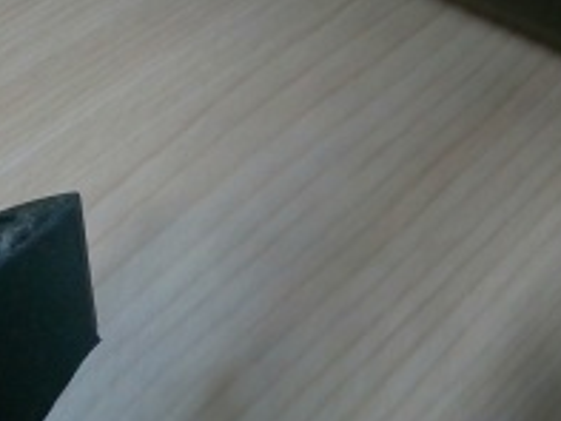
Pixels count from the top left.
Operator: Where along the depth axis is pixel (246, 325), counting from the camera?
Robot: 12.6 cm.
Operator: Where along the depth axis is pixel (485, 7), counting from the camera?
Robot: 15.2 cm.
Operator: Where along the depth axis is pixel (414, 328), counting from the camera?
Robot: 12.2 cm.
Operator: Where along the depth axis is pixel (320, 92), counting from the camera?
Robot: 15.0 cm.
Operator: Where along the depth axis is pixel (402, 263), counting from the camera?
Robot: 12.8 cm.
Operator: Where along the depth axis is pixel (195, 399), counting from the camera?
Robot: 12.1 cm.
